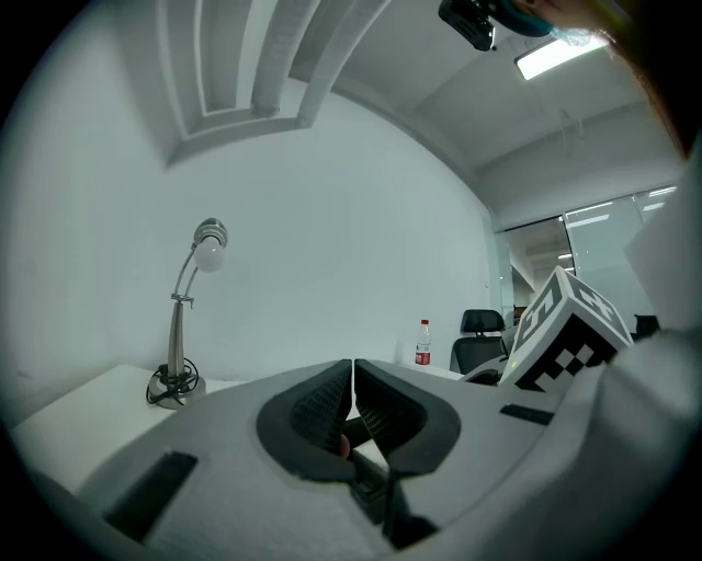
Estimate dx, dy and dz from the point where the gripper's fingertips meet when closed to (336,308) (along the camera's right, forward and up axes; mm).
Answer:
(-67, 511, -57)

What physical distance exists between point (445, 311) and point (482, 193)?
261.2cm

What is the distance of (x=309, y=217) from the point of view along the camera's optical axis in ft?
2.015

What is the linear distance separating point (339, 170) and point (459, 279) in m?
1.066

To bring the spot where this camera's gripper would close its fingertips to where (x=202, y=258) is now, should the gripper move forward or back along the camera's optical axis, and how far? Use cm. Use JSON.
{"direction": "forward", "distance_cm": 8.1}

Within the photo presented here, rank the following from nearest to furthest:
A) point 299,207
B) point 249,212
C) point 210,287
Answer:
1. point 210,287
2. point 249,212
3. point 299,207

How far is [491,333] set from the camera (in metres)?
1.058

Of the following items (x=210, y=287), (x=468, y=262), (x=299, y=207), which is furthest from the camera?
(x=468, y=262)

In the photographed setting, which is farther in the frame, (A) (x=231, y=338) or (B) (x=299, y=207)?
(B) (x=299, y=207)

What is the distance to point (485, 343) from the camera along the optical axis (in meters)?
0.969

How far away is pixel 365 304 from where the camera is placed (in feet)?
2.250

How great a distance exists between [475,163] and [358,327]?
11.245 feet

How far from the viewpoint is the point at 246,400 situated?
0.051 metres

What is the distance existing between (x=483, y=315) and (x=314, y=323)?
1259mm

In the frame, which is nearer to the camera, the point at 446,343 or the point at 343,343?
the point at 343,343

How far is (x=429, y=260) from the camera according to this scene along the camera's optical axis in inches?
36.62

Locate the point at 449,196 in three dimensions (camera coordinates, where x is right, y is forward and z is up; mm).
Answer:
(828, 1204, 707)

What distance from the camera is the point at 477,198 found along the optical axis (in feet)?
5.323

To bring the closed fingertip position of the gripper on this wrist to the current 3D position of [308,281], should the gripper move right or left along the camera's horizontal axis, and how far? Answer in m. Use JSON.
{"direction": "left", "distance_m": 0.163}

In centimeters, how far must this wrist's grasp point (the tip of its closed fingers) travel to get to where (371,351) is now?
62.2

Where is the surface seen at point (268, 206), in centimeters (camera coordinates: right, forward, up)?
(-30.7, 54.2, 26.9)

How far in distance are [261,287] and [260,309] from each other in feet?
0.237

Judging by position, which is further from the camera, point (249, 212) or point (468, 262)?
point (468, 262)

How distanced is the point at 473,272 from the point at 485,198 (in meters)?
1.948

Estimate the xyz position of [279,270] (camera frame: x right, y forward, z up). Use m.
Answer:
(-0.249, 0.540, 0.032)

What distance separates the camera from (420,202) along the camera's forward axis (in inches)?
38.28

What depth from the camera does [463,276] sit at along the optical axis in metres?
1.128
